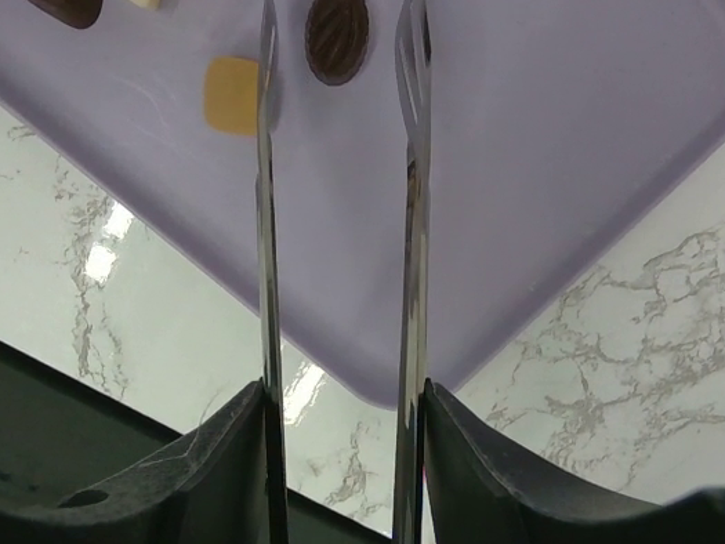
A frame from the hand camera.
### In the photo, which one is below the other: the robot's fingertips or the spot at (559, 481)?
the spot at (559, 481)

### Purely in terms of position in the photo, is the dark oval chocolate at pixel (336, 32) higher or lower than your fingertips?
higher

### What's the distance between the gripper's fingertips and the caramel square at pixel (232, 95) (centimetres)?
12.8

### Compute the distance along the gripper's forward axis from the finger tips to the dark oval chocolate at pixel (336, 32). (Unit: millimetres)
128

